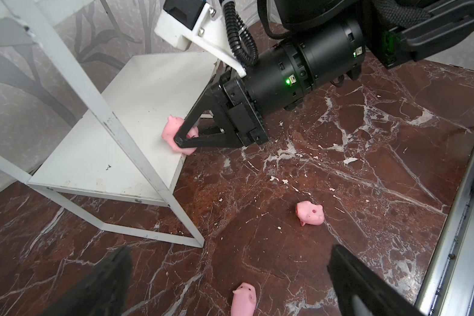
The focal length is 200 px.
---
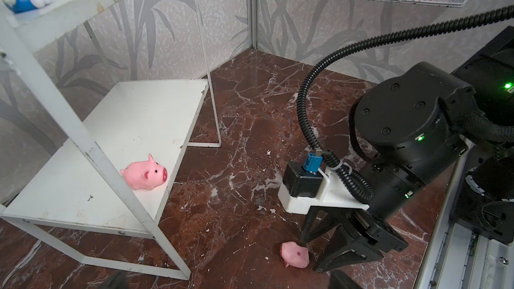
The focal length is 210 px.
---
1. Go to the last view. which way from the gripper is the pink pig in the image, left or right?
left
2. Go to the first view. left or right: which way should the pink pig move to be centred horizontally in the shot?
left
